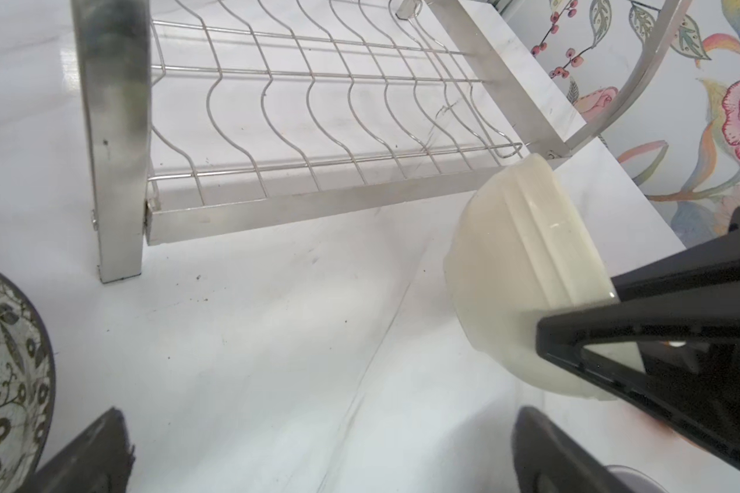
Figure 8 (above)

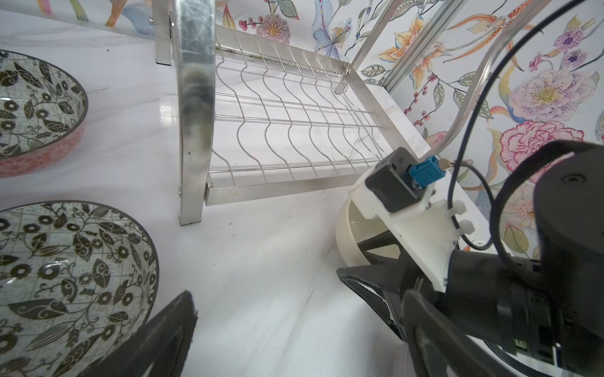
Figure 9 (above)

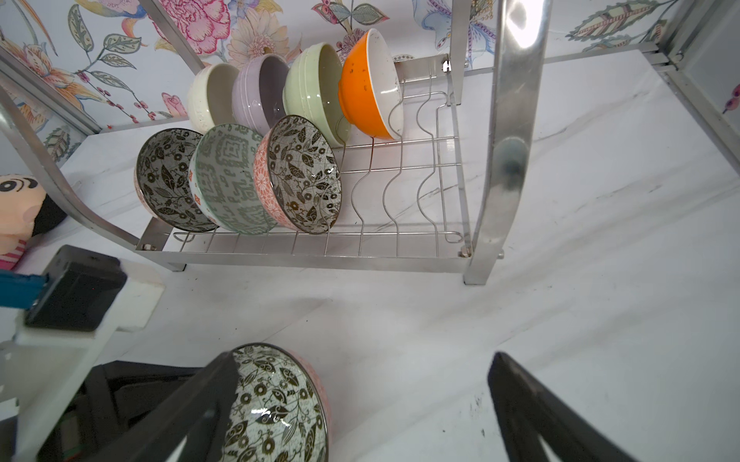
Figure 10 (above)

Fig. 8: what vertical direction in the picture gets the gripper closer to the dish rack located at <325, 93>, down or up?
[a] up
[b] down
[a] up
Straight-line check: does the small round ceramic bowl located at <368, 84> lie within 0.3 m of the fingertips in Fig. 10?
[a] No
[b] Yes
[b] Yes
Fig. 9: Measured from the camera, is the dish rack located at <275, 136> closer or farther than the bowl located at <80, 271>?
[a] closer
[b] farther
[b] farther
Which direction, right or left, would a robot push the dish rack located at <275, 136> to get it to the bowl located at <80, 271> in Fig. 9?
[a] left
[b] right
[a] left
